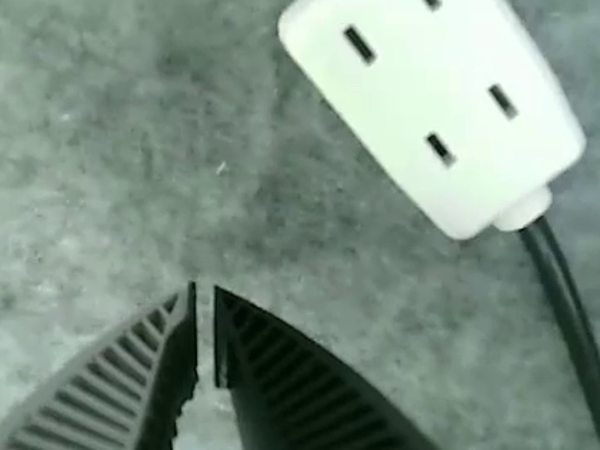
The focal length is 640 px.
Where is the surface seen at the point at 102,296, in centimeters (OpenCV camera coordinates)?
(-4.2, 1.5, 13.5)

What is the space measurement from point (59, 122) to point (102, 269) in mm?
31

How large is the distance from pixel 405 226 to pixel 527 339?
3.5cm

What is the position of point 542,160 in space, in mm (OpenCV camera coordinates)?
(39, -10, 105)

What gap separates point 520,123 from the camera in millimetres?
102

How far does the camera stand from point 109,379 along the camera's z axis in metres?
0.098

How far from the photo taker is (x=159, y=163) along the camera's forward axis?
5.00 inches

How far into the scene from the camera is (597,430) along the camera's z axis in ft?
0.460

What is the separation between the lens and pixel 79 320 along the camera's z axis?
5.36 inches

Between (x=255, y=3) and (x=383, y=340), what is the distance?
0.072 meters

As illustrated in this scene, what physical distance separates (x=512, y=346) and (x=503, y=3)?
7.1 cm

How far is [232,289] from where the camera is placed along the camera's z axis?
13.4 cm

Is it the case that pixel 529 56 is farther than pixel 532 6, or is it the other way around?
pixel 532 6

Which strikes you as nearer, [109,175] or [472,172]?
[472,172]

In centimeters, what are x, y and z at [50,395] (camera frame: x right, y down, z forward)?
(-3.7, 2.5, 9.4)

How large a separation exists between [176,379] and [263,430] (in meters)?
0.021

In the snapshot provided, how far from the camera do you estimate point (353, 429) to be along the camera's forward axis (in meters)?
0.090

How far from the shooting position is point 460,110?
0.101 meters

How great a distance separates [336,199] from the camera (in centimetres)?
12.9

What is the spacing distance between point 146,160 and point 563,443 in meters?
0.106

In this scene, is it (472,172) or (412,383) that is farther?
(412,383)
